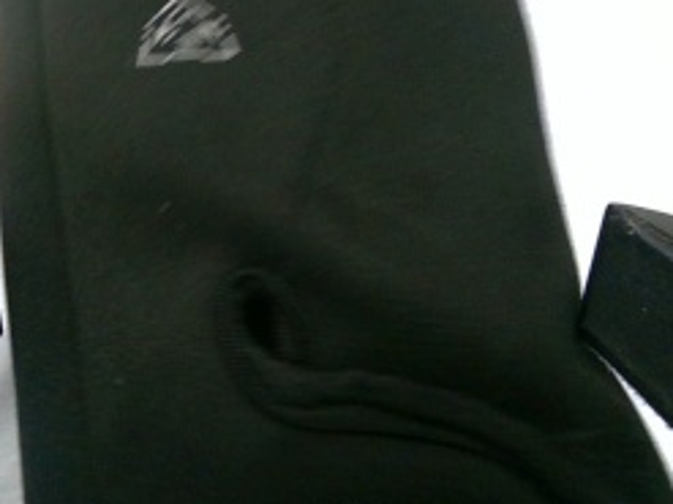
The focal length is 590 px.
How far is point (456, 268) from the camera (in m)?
0.10
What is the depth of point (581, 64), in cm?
14.0
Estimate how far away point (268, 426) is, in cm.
9.0
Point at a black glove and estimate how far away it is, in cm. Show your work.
Pixel: (287, 115)
Edges: (4, 237), (568, 237)
Span in pixels = 568 - 4 = 564 px
True span ≈ 9.7 cm
Depth = focal length · true span / span in pixels = 590 · 9.7 / 564 = 10.1 cm
